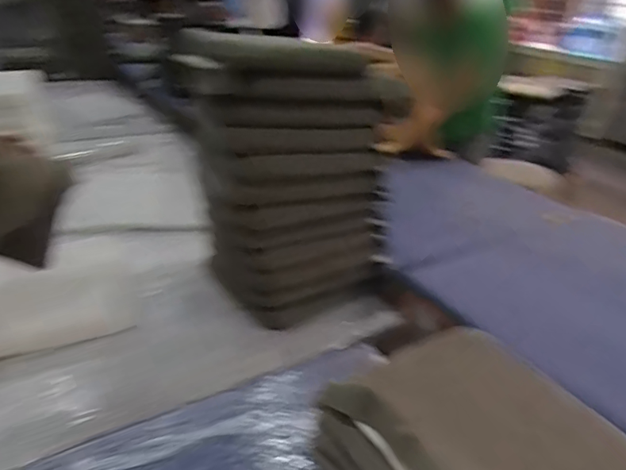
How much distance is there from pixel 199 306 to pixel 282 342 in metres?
0.265

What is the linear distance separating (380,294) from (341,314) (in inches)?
5.25

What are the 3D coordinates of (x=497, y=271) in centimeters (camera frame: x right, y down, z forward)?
(53.4, 10.7, 142.6)

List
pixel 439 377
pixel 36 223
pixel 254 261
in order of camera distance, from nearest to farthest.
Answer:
pixel 439 377, pixel 36 223, pixel 254 261

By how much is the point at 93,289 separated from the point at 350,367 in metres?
0.783

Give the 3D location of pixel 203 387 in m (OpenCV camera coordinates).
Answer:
(-0.254, 0.354, 1.141)

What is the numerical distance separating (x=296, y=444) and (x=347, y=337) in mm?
364

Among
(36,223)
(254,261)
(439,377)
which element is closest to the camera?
(439,377)

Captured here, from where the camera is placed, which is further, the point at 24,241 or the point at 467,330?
the point at 24,241

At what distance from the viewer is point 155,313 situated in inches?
52.11

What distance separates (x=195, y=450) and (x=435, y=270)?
2.695 feet

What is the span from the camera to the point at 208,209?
1525 millimetres

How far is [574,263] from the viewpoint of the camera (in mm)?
1434

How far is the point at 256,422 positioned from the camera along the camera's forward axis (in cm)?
105.5

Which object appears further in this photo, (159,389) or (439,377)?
(159,389)

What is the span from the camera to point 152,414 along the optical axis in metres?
1.091

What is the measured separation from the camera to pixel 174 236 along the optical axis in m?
1.816

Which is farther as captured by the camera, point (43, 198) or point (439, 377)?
point (43, 198)

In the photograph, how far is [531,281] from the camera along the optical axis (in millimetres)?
1430

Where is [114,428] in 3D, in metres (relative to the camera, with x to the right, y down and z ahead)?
(-0.426, 0.415, 1.057)

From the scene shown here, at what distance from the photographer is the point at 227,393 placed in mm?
1135

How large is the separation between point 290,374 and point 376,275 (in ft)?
1.327

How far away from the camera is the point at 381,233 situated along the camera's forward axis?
4.579 feet
